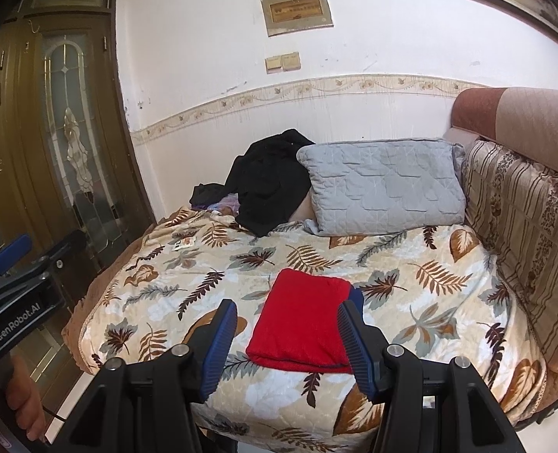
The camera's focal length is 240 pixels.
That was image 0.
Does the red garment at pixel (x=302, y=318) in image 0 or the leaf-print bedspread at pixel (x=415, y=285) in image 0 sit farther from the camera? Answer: The leaf-print bedspread
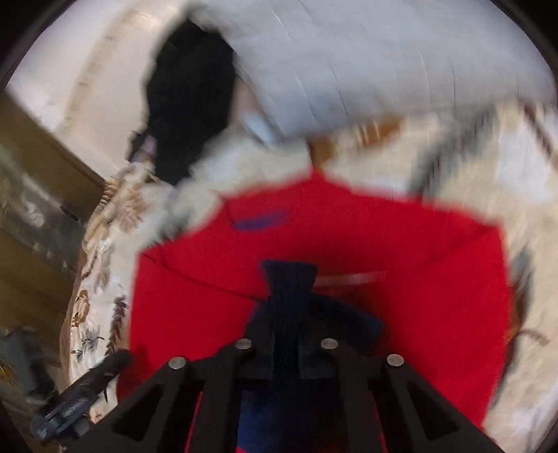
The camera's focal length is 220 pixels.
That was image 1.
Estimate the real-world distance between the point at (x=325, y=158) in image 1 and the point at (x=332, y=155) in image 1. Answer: 0.3 inches
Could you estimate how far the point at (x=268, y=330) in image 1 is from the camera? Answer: 3.5 inches
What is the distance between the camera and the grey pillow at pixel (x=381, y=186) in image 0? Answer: 29.1 inches
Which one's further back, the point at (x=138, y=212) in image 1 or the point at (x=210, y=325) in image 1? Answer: The point at (x=138, y=212) in image 1
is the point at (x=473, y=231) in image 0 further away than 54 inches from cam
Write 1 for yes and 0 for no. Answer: 0
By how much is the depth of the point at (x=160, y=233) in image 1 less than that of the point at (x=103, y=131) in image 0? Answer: 29.5 inches
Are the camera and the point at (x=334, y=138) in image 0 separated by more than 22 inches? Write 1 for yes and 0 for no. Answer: 1
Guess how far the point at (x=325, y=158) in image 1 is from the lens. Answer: 8.5 inches
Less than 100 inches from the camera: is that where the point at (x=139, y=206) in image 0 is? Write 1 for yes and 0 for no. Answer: 1
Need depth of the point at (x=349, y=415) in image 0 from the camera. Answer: 11.3 inches
